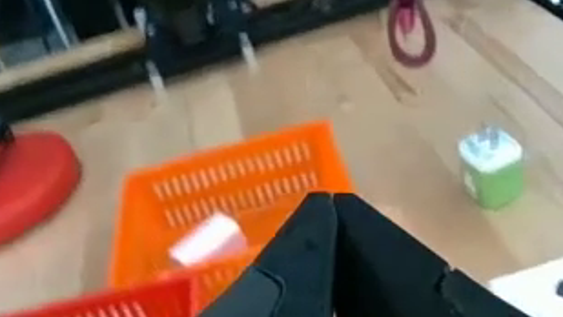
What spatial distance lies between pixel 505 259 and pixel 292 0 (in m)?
0.434

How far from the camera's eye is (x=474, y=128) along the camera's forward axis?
465 mm

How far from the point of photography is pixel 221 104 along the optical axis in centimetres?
58.7

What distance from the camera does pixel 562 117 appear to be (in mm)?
450

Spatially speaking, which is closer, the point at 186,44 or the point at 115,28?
the point at 186,44

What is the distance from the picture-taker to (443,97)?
508 mm

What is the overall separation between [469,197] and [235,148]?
16.6cm

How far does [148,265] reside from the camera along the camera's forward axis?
40.2 centimetres

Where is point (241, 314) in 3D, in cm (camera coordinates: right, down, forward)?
(-0.4, 1.6, 6.4)

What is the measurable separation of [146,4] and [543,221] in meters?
0.440

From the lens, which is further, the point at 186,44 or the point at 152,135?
the point at 186,44

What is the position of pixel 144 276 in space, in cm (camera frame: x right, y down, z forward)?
(-8.9, 7.6, 38.8)

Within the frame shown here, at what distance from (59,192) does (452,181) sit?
1.077ft

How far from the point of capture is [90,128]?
2.013ft

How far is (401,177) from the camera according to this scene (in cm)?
44.1

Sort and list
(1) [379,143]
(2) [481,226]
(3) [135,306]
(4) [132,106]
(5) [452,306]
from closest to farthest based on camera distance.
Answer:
(5) [452,306] → (3) [135,306] → (2) [481,226] → (1) [379,143] → (4) [132,106]

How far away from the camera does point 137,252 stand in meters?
0.394

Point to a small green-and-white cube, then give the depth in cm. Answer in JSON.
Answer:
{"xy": [491, 166], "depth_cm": 37.8}
